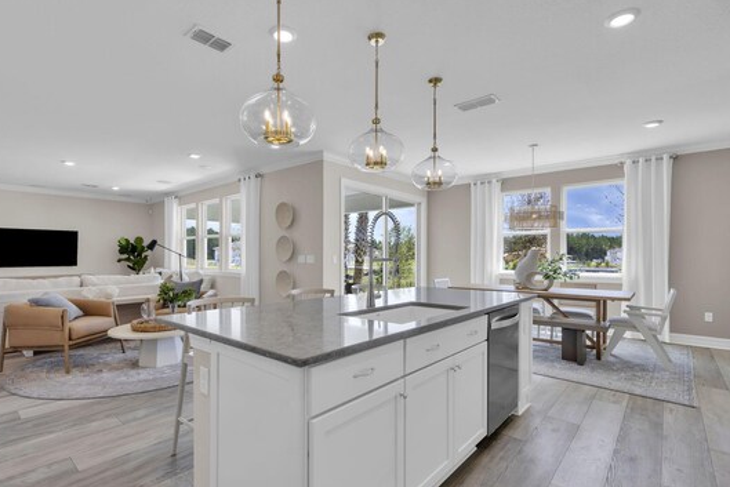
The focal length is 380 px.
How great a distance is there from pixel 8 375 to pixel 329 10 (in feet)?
14.3

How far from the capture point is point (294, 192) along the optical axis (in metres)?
5.57

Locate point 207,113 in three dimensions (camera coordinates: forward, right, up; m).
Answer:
(3.83, -1.58, 1.29)

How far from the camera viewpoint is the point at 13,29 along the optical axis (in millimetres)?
2338

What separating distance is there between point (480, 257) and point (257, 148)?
3.96 m

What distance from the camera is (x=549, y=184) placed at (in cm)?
615

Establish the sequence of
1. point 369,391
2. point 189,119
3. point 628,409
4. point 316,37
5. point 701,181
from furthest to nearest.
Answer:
point 701,181
point 189,119
point 628,409
point 316,37
point 369,391

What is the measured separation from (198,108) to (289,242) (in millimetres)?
2334

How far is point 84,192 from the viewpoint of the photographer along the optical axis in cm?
806

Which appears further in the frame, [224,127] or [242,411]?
[224,127]

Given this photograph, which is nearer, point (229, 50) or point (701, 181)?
point (229, 50)

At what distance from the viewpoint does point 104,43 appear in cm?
252

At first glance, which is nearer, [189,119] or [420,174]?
[420,174]

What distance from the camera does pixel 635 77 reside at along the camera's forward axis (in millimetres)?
3099

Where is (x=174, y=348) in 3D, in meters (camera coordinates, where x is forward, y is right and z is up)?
(3.94, -2.00, -1.10)

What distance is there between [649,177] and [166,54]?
225 inches

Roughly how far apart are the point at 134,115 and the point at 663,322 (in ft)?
18.6

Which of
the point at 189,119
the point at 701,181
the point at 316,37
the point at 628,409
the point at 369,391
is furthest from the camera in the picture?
the point at 701,181

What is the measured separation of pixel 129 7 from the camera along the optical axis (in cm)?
216

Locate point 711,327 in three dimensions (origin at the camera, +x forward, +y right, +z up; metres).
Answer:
(4.93, 4.33, -1.06)

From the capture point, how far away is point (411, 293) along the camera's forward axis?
304 centimetres

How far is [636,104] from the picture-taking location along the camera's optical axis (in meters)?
3.64

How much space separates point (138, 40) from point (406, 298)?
96.8 inches
